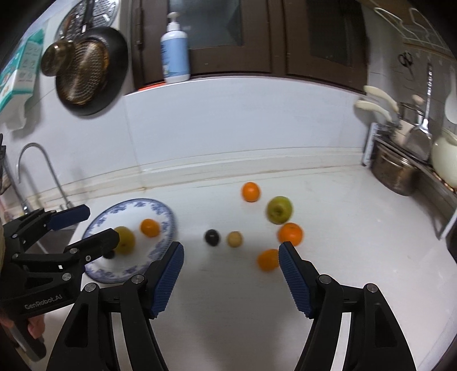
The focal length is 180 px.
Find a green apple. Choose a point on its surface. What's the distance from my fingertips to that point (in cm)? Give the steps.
Where the fingertips would meet: at (232, 244), depth ≈ 12.9 cm
Green apple: at (280, 209), depth ≈ 29.1 cm
Ahead = object depth - fingertip depth = 29.1 - 12.9 = 16.2 cm
Right of the fingertips ≈ 8.2 cm
Down from the fingertips ≈ -1.4 cm
Total distance = √(ahead² + right² + down²) = √(16.2² + 8.2² + (-1.4)²) = 18.2 cm
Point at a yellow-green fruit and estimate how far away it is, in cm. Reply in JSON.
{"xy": [125, 239], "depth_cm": 24.4}
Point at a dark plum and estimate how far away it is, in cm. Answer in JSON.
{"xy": [212, 237], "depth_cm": 27.0}
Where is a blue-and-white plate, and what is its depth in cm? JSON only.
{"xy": [168, 217], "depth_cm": 32.2}
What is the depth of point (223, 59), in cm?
34.5
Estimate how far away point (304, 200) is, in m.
0.365
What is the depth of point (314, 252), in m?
0.254
